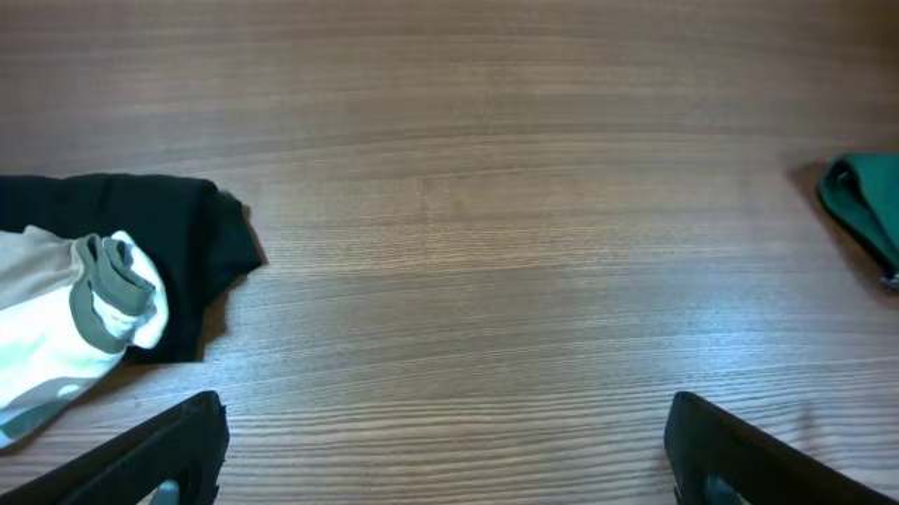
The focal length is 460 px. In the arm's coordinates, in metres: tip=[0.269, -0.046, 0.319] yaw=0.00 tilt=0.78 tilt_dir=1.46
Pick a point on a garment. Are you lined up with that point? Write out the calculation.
Garment: at (179, 216)
Going straight down, the gripper lands at: (409, 404)
Error right in the image ≈ -0.199 m
Error up in the image ≈ 0.147 m
Image right, in the arm's axes = (cos(yaw), sin(yaw)) = (cos(0.00), sin(0.00)) = (1.000, 0.000)
Image up, in the arm's axes = (-sin(yaw), cos(yaw)) = (0.000, 1.000)
Move = error right × image right + error up × image up = -0.199 × (1.000, 0.000) + 0.147 × (0.000, 1.000) = (-0.199, 0.147) m
Goal = tip + move = (0.269, -0.046) + (-0.199, 0.147) = (0.070, 0.101) m
Distance to move = √((-0.199)² + 0.147²) = 0.247 m
Lined up (within 0.02 m)? 0.247 ≥ 0.02, so no
